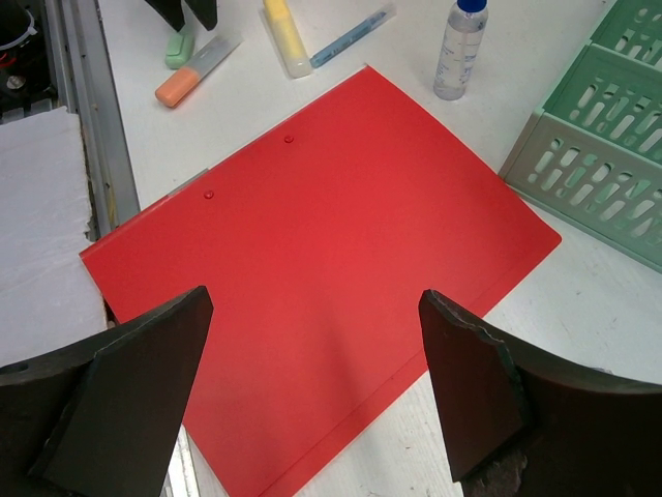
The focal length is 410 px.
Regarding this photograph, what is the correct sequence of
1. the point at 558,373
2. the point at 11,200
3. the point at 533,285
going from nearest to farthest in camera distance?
the point at 558,373 → the point at 533,285 → the point at 11,200

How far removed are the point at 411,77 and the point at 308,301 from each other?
0.846ft

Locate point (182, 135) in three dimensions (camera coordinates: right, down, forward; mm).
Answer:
(-147, -118, 397)

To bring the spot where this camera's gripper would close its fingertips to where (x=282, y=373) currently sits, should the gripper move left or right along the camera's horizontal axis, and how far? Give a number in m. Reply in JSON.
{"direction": "left", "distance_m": 0.029}

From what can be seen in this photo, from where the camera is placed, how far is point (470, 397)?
0.099 metres

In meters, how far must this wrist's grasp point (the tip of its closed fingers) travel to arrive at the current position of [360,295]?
0.166

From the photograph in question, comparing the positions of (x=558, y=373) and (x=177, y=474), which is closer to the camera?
(x=558, y=373)

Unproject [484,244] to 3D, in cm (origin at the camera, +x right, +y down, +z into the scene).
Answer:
(12.4, -0.8, 32.7)

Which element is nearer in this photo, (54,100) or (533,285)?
(533,285)

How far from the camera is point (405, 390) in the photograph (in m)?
0.289

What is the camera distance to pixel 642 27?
1.115 ft

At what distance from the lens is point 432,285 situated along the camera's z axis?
315 millimetres

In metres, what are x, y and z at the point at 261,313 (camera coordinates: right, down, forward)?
(-0.053, 0.044, 0.308)

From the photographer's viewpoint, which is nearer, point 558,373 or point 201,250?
point 558,373

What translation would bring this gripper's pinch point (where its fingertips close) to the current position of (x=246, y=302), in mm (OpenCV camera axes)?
(-59, 20, 161)

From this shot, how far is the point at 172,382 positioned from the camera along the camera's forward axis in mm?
116

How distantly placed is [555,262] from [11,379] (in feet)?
1.137

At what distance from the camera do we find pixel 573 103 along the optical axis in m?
0.339

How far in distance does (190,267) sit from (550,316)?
0.282 meters

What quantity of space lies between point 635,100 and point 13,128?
0.572 m

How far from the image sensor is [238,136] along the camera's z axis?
392 millimetres

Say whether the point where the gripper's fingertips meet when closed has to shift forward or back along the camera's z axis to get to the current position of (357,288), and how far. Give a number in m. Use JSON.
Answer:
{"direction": "forward", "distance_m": 0.165}

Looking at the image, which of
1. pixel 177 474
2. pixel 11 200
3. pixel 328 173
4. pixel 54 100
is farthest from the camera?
pixel 54 100

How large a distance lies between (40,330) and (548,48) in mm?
543

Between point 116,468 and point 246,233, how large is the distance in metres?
0.255

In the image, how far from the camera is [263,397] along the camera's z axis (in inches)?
11.24

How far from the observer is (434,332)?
0.131m
